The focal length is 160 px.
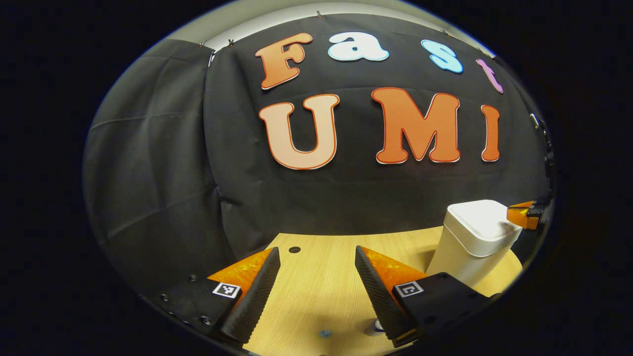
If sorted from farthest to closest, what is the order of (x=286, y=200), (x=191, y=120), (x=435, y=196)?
(x=286, y=200)
(x=435, y=196)
(x=191, y=120)

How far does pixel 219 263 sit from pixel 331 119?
82.4 cm

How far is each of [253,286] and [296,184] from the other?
61.9cm

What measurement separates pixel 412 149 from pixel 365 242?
19.84 inches

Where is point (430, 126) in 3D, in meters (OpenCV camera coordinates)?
(0.456, -0.243, 0.473)

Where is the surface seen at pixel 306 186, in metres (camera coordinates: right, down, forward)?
(-0.040, 0.028, 0.683)

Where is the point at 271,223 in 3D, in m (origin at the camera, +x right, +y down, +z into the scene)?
(-0.228, 0.248, 0.770)

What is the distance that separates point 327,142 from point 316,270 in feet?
1.843

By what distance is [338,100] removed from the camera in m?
0.522

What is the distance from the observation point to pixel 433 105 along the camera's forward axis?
0.438m

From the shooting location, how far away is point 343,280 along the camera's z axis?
1.443 ft

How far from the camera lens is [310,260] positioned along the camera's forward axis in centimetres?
58.0

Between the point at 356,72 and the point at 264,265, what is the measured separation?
712 mm

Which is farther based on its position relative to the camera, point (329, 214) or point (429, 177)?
point (329, 214)

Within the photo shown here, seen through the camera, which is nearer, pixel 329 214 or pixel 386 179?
pixel 386 179

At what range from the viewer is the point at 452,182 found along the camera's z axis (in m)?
0.463

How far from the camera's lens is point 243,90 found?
0.576 m

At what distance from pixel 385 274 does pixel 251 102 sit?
778mm

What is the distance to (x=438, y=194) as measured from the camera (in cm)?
52.1

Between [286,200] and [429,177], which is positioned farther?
[286,200]

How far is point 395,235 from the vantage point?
0.666m

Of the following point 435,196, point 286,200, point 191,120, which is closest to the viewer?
point 191,120

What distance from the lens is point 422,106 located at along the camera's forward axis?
1.494 feet
